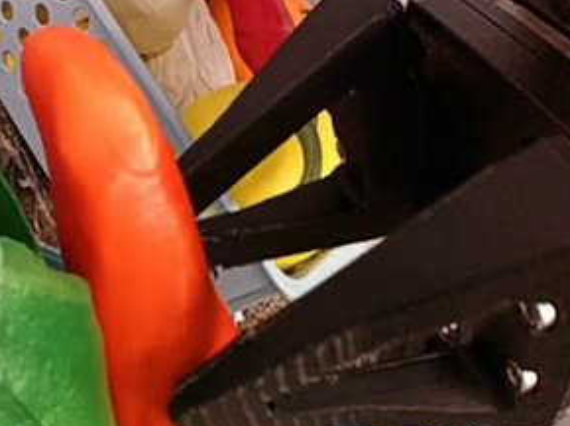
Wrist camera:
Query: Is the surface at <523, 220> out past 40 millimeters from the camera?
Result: yes
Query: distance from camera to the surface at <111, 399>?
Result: 109 millimeters
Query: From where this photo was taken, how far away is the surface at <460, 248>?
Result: 97 millimeters
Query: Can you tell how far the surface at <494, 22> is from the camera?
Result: 124 millimeters
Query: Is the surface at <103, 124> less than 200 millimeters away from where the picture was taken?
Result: yes
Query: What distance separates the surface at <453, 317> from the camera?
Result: 98 millimeters
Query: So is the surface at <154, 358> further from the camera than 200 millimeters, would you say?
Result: no
